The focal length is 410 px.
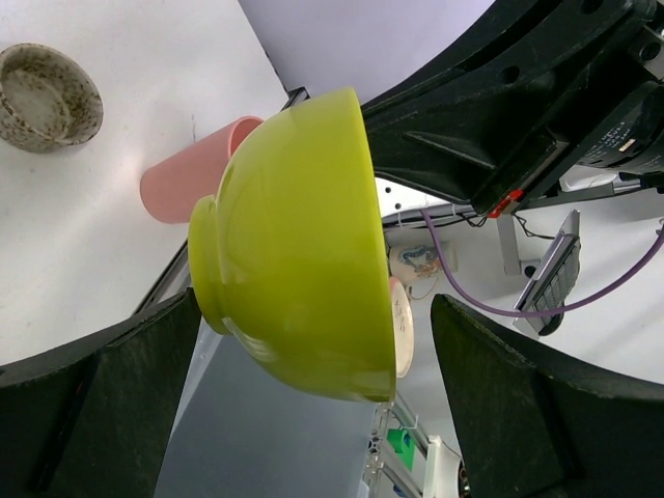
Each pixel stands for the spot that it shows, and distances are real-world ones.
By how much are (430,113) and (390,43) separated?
509 mm

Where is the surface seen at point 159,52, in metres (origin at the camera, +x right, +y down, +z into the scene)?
(-0.184, -0.214, 0.432)

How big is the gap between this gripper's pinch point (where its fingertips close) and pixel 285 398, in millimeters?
434

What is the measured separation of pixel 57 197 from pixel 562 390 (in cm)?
36.8

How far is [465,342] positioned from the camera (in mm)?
112

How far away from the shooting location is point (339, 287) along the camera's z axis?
10.0cm

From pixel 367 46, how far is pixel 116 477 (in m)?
0.65

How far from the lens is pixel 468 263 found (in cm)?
93.5

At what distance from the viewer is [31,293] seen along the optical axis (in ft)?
0.97

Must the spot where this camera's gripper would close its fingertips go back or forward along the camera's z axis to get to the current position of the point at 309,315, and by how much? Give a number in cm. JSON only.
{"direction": "back", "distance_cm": 4.4}

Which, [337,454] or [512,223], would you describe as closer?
[337,454]

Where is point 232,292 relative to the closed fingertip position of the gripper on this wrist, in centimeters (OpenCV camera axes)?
(-2.2, -0.6, -3.3)

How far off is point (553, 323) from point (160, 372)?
3.098 feet

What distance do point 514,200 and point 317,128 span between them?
0.12 m

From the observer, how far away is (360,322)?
0.333ft

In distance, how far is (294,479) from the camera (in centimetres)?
53.5

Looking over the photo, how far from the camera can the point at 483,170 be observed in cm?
19.4

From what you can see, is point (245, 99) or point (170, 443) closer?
point (170, 443)

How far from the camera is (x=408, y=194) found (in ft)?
1.46

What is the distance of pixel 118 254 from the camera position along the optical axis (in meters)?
0.36

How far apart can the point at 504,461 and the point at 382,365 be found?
0.113 feet

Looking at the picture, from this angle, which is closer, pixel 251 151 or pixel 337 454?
pixel 251 151

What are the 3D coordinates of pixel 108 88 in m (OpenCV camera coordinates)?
(-0.206, -0.151, 0.373)

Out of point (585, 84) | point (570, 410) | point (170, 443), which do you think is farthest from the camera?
point (170, 443)

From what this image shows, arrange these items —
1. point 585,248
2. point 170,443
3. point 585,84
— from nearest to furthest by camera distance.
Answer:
1. point 585,84
2. point 170,443
3. point 585,248

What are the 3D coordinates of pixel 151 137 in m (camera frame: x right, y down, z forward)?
(-0.181, -0.116, 0.409)

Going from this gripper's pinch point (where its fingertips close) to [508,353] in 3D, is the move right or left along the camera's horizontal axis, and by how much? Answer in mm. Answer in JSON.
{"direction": "right", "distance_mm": 45}
